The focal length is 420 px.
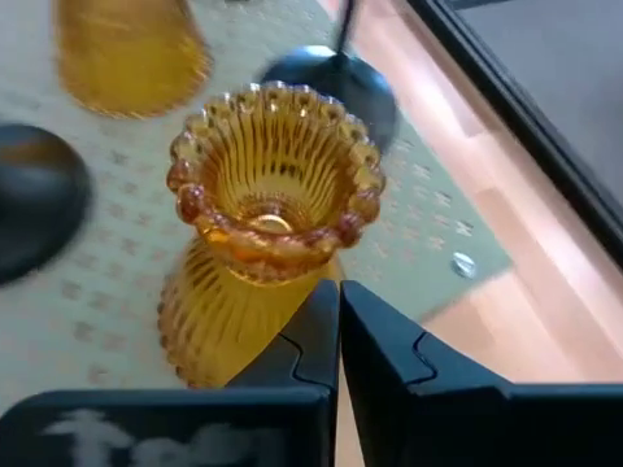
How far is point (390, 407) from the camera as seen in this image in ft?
0.22

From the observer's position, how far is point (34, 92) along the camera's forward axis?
0.604 feet

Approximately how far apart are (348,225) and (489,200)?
0.31 m

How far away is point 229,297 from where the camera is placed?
4.55 inches

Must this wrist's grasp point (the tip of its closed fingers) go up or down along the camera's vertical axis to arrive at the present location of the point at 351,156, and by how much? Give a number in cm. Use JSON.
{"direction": "up", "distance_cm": 3.7}

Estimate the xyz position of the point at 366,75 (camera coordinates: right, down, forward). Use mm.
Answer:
(24, -70, 187)

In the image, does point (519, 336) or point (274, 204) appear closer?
point (274, 204)

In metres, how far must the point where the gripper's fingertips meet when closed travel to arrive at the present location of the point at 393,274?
0.06

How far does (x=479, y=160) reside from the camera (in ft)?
1.26

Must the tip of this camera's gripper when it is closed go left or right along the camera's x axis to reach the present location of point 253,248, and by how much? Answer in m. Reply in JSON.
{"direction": "left", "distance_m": 0.021}

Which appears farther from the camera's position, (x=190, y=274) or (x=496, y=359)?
(x=496, y=359)

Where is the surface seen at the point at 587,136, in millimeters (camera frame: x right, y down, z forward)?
(1087, -382, 1667)

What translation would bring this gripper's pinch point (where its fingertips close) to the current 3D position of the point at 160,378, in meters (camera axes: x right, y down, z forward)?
(-0.059, 0.029, 0.030)

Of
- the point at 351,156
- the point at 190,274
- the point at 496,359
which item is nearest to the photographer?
the point at 351,156

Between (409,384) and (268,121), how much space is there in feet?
0.22

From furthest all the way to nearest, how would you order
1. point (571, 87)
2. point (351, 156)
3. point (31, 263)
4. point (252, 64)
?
point (571, 87) > point (252, 64) > point (31, 263) > point (351, 156)

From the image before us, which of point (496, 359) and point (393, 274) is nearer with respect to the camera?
point (393, 274)

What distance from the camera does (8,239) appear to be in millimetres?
143

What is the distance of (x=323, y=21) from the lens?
232mm

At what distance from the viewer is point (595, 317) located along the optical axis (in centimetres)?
32.9

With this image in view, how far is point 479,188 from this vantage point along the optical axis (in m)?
0.37

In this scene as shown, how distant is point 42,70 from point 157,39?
0.06m

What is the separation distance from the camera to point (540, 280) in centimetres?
33.7

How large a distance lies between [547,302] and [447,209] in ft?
0.65

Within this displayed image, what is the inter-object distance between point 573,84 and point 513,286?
1.89m

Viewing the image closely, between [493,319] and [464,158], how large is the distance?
148mm

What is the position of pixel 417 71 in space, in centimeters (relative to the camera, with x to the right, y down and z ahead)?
(10.6, -16.3, 42.6)
